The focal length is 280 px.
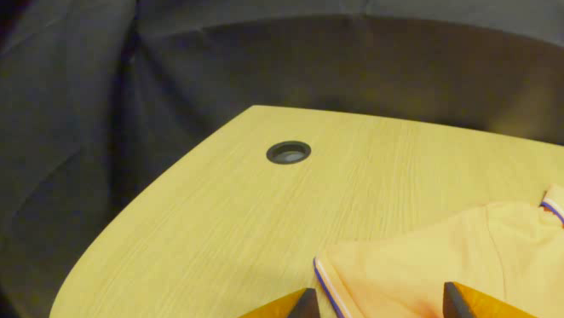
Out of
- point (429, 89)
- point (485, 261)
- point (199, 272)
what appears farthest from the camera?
point (429, 89)

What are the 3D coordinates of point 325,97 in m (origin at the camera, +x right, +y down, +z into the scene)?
(0.066, -0.112, 0.425)

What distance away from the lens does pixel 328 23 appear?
346 millimetres

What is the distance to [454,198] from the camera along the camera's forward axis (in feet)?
0.700

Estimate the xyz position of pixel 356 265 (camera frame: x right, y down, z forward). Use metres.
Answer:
(0.047, 0.084, 0.169)

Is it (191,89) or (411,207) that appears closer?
(411,207)

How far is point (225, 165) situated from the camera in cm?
31.6

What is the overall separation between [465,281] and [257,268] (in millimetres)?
149

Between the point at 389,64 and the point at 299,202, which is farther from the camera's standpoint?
the point at 389,64

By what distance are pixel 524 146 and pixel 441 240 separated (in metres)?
0.253

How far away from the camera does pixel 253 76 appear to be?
468 mm

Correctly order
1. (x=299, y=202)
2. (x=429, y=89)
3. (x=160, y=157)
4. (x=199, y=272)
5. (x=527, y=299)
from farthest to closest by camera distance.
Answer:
(x=160, y=157)
(x=429, y=89)
(x=299, y=202)
(x=199, y=272)
(x=527, y=299)

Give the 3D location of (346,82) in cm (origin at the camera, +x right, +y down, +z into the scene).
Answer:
(9.1, -13.3, 39.1)

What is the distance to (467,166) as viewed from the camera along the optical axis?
25.1 centimetres

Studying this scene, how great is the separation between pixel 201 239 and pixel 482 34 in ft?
1.331

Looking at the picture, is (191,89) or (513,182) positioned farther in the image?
(191,89)

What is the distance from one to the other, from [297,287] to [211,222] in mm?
104

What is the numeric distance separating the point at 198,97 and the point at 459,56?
1.664ft

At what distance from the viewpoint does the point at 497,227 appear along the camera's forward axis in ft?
0.537

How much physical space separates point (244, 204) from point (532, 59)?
15.74 inches

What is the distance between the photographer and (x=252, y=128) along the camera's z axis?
397 mm

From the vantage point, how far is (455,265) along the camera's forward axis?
0.150m

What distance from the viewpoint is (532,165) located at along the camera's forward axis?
0.749ft
